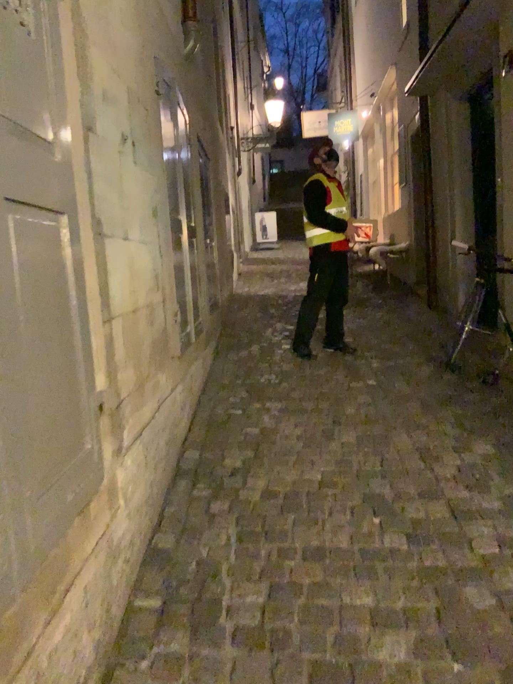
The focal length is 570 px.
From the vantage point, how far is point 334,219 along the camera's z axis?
464 cm

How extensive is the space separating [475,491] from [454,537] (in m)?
0.38

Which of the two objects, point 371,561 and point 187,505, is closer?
point 371,561

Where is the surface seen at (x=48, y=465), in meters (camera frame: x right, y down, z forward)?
(-0.46, 0.29, 1.27)

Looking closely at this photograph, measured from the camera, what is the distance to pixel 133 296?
2281 millimetres

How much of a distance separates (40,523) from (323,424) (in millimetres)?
2241

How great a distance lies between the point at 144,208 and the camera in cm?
254

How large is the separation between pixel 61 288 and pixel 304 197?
11.4 ft

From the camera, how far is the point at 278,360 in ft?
15.2

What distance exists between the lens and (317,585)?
73.8 inches

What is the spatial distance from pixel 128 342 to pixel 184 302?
1372 mm

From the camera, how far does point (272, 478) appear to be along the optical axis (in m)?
2.64

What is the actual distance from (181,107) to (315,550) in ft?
10.1

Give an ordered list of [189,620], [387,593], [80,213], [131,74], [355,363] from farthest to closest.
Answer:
[355,363], [131,74], [387,593], [189,620], [80,213]

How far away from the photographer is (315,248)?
4.71 metres

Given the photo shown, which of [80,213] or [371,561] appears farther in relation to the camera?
[371,561]

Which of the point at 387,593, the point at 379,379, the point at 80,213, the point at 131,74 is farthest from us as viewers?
the point at 379,379

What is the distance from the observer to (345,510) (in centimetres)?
234

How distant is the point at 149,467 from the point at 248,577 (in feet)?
1.82

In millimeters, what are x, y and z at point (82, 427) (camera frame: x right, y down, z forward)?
(-461, 249, 1521)

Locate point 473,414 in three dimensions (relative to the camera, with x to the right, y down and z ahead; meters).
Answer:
(1.25, 0.46, 3.27)

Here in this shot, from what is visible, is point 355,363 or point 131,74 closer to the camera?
point 131,74

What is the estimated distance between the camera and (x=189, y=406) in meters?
3.41
